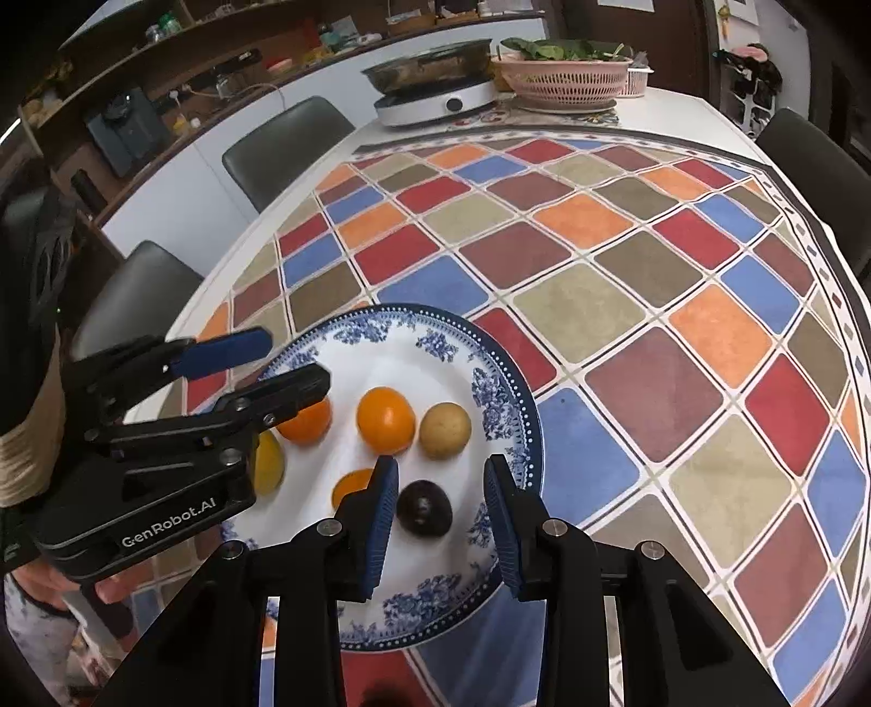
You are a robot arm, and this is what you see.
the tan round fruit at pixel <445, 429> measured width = 26 mm
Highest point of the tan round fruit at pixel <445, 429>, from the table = 25 mm
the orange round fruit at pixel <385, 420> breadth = 31 mm
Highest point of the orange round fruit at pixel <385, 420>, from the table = 26 mm
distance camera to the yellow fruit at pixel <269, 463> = 176 mm
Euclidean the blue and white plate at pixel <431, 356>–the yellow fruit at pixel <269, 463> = 119 mm
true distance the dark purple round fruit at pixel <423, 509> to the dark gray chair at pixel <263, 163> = 823 mm
